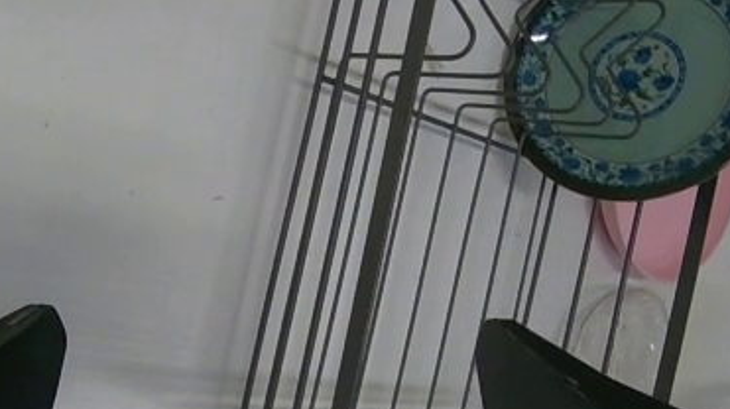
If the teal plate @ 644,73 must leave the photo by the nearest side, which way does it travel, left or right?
right
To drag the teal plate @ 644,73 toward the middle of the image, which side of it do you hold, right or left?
left
